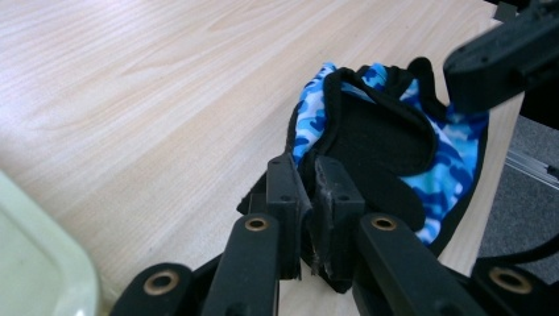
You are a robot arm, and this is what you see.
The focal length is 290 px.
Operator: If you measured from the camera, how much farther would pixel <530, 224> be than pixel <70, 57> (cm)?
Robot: About 75.8 cm.
